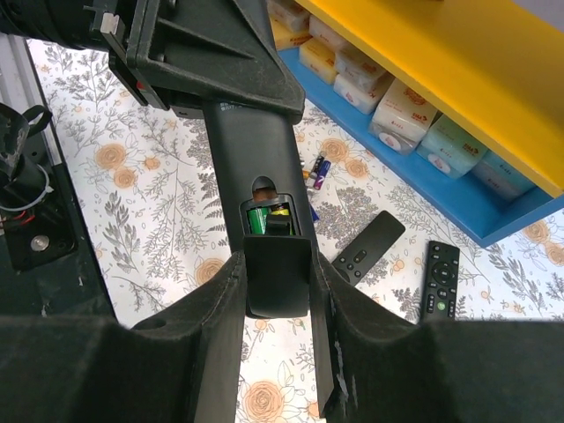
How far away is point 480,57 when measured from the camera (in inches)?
14.84

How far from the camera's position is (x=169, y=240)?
41.8 cm

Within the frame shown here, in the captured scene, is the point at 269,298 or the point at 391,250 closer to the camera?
the point at 269,298

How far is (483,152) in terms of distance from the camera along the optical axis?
419mm

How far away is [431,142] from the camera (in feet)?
1.427

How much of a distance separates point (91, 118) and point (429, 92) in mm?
437

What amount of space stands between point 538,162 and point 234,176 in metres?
0.309

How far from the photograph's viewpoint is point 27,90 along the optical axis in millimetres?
493

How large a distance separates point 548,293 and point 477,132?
0.783ft

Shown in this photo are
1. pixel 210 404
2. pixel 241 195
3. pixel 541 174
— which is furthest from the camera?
pixel 541 174

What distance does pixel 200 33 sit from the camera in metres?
0.173

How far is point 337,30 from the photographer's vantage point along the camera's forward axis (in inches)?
15.51

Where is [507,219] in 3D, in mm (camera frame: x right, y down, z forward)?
(268, 5, 408)

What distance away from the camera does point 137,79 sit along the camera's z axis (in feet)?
0.563

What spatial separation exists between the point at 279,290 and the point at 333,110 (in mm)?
397

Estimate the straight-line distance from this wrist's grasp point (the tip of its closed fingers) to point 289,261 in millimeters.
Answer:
5

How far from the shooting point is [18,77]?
500 millimetres

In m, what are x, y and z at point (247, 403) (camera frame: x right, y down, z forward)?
(-0.036, 0.194, 0.356)

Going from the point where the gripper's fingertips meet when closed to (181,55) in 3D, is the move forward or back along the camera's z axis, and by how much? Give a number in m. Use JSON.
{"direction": "forward", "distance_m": 0.021}

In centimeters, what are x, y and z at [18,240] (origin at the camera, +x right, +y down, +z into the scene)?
(-30.9, 2.9, 40.1)

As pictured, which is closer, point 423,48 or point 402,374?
point 402,374

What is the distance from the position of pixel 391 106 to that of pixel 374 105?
0.158 ft

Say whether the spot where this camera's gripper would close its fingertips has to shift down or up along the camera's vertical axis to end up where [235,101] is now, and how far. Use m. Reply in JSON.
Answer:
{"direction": "up", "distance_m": 0.077}

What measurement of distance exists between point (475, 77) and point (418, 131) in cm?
8.8

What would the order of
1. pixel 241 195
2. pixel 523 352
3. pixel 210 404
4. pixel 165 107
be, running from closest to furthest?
pixel 523 352, pixel 210 404, pixel 241 195, pixel 165 107

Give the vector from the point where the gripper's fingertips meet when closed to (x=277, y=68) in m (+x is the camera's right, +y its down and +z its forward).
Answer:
(-0.001, -0.095, 0.029)

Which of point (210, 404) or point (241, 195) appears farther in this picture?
point (241, 195)
